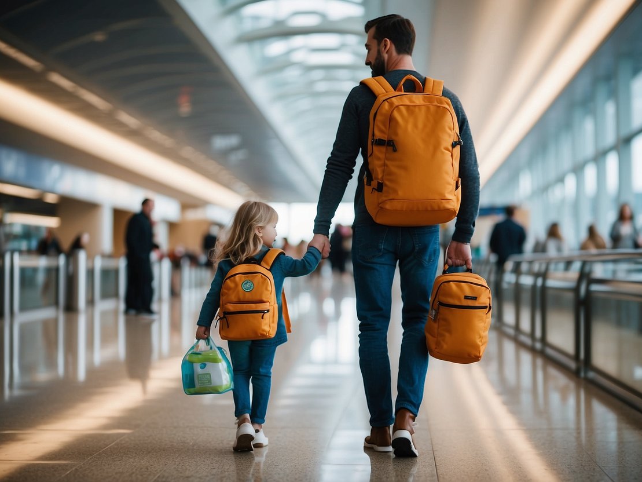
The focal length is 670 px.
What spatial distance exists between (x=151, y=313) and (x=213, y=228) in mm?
8844

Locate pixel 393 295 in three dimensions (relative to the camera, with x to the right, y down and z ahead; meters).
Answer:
(1.97, 1.46, 18.12)

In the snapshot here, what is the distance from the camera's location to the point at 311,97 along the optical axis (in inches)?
862

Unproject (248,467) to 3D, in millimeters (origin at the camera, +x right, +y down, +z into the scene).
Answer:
(-289, 897, 2659)

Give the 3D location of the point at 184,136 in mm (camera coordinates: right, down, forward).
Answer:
(-4457, -3424, 21965)

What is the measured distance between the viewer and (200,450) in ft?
9.66

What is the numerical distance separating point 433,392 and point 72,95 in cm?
1340

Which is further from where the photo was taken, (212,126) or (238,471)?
(212,126)

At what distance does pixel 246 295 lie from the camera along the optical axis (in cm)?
282

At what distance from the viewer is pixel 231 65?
14.0 metres

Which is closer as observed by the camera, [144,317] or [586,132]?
[144,317]

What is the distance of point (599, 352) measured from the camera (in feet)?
16.2

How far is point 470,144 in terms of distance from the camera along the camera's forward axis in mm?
2866

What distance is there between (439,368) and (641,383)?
6.32 ft

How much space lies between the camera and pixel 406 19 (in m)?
2.86

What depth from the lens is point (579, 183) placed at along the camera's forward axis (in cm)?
2010

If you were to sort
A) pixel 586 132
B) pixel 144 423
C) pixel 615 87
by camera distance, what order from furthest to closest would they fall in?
pixel 586 132 → pixel 615 87 → pixel 144 423

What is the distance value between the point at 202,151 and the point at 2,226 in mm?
7510

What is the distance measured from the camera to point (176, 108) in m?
17.8

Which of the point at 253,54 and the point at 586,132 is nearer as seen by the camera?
the point at 253,54

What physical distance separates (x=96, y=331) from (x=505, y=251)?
6409 mm

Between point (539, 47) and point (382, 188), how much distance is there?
498 inches

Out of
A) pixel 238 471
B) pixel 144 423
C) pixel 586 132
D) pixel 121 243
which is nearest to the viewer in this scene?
pixel 238 471
